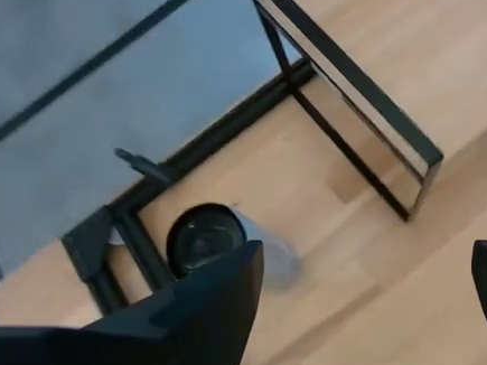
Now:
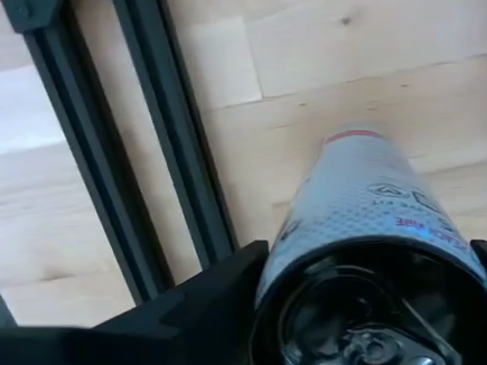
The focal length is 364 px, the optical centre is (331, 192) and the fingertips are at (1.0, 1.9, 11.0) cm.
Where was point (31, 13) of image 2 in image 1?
[90, 270]
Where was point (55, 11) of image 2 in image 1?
[100, 265]
